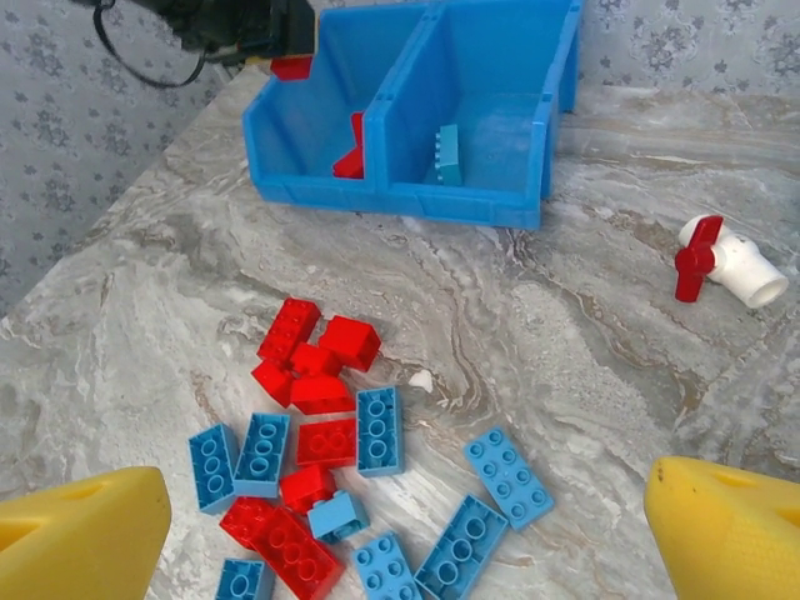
Input: Reading the objects left to right like words in a sentence, does the glossy light-blue four-stud lego at (506, 475) come after or before the light blue brick at (213, 449)?
Output: after
Input: From the camera's view, which way should the gripper move to get away from the light blue brick at (213, 449): left or right?
Output: right
Input: From the camera's view, to sweep the glossy light-blue four-stud lego at (506, 475) away from the gripper, do you sweep to the left?
Output: no
